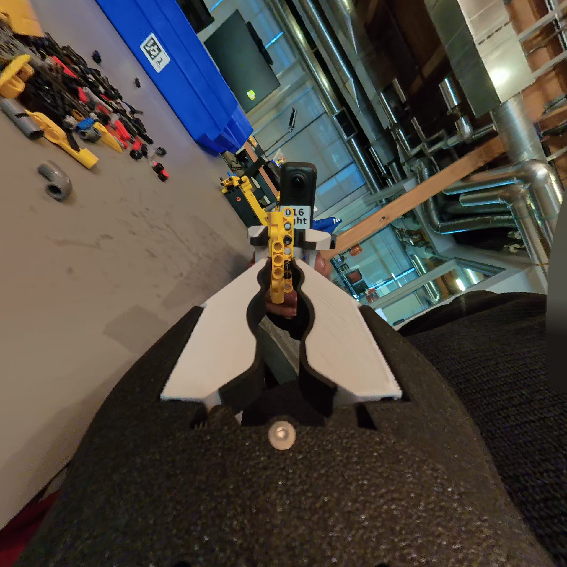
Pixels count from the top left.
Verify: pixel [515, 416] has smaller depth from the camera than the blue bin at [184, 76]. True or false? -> True.
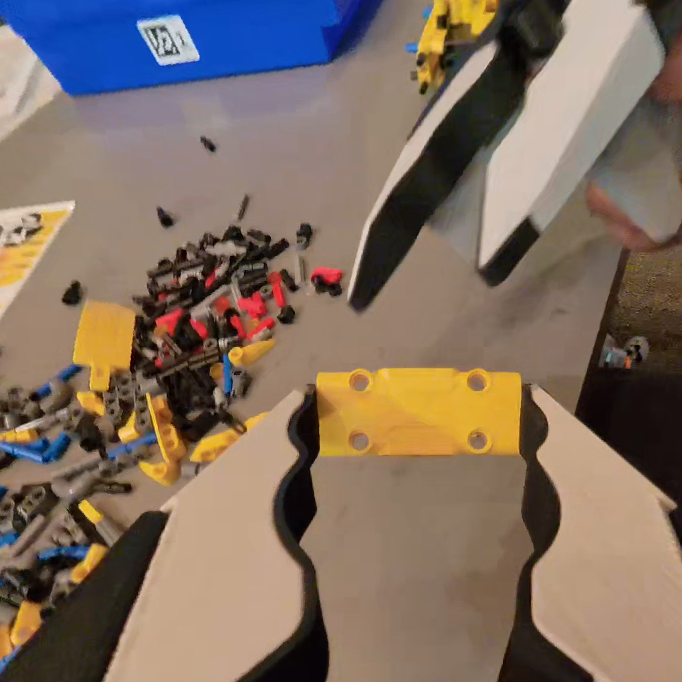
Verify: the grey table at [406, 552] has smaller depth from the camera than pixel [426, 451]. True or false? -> False.
